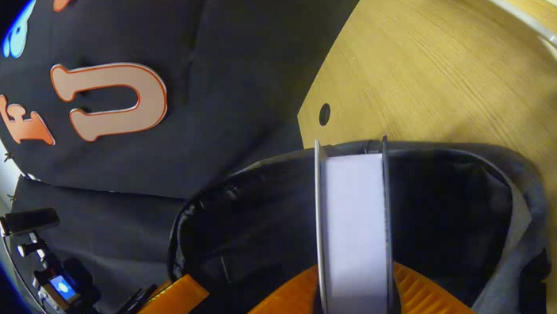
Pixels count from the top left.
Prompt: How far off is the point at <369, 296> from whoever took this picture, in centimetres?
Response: I'd say 10.1 cm.

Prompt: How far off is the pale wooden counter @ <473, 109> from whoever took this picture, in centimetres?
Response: I'd say 21.2 cm.

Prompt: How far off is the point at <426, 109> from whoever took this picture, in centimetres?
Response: I'd say 28.5 cm.

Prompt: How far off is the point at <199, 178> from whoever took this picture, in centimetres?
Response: I'd say 95.1 cm.

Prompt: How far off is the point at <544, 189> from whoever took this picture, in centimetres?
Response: I'd say 12.7 cm.

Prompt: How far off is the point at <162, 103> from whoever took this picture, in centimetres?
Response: I'd say 59.0 cm.

